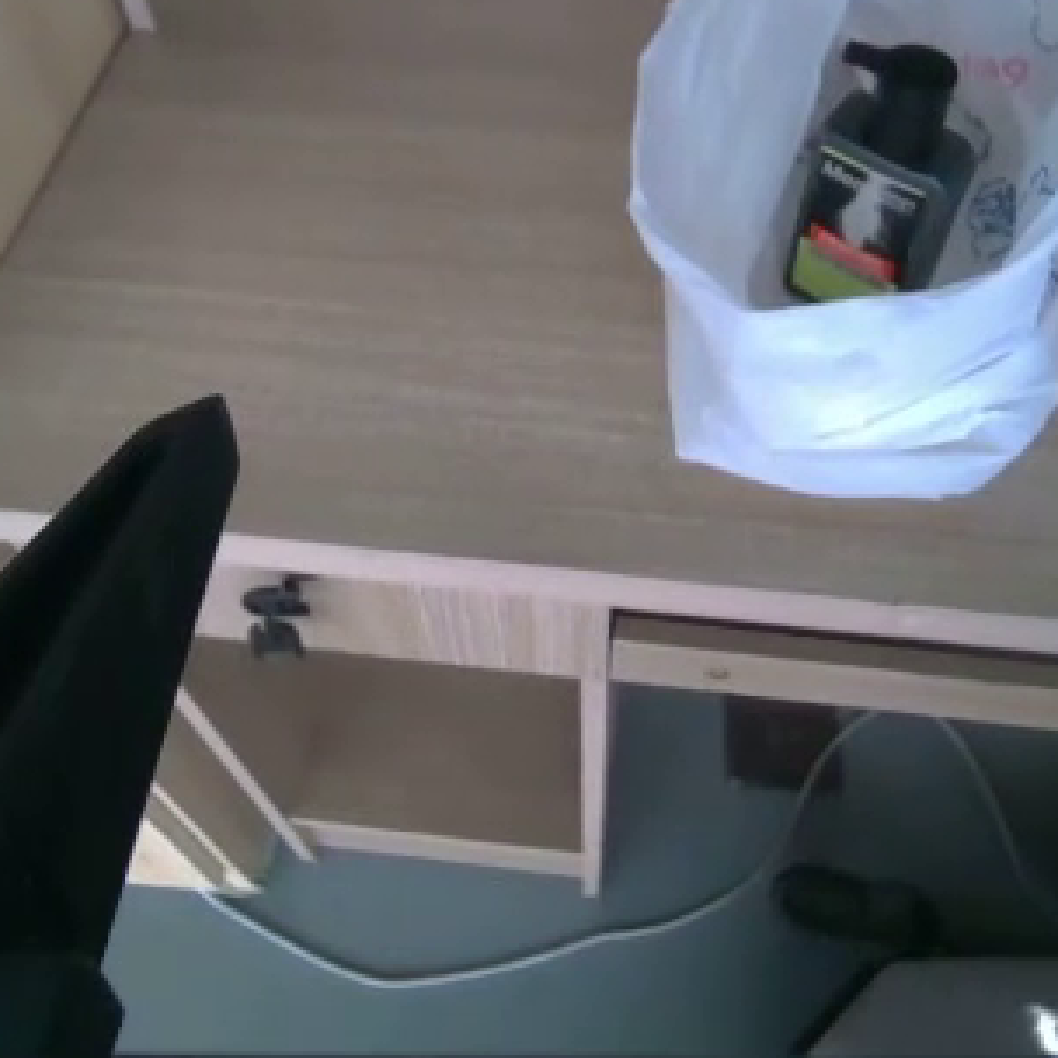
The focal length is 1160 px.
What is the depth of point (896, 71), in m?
0.449
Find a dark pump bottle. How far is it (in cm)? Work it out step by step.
Location: (896, 161)
Endpoints: (811, 159), (964, 195)
Size in pixels = sqrt((964 - 811)**2 + (195 - 159)**2) = 157 px
Real size ~ 6.4 cm
Distance from the camera = focal length * real size / size in pixels = 1160 * 6.4 / 157 = 47.3 cm
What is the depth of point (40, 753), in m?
0.087
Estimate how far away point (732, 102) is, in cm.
52.7
